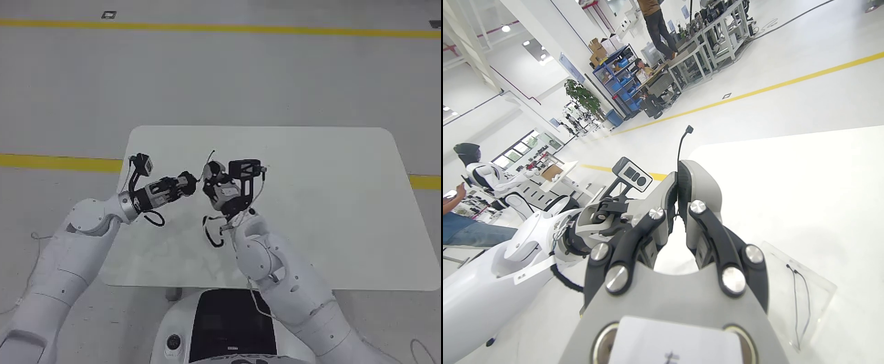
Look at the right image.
### How far back from the lens is pixel (518, 140)?
A: 1.31 m
B: 0.65 m
C: 5.23 m
D: 2.61 m
C

### How far is pixel (534, 124) from where the picture was taken?
A: 5.49 m
B: 8.15 m
A

### Seen from the camera, which is farther off, pixel (802, 24) or pixel (785, 237)?
A: pixel (785, 237)
B: pixel (802, 24)
B

### In the actual world, pixel (534, 124) is how far from pixel (608, 176)?
A: 20.09 m
B: 5.05 m
C: 2.53 m
D: 10.08 m
B

### How far apart, point to point, are pixel (518, 140) and pixel (502, 95)?
A: 1.52 m
B: 0.71 m
A

### Could you estimate how far pixel (502, 95) is from the camera?
A: 3.39 m
B: 5.03 m
C: 7.48 m
D: 11.11 m
B

### How far does pixel (608, 176) lie from the point of view of this shot?
A: 2.75 m
B: 1.96 m
A

### Based on this photo, what's the distance between pixel (536, 192) and pixel (785, 237)?
A: 14.58 m
B: 3.60 m
C: 7.25 m
B

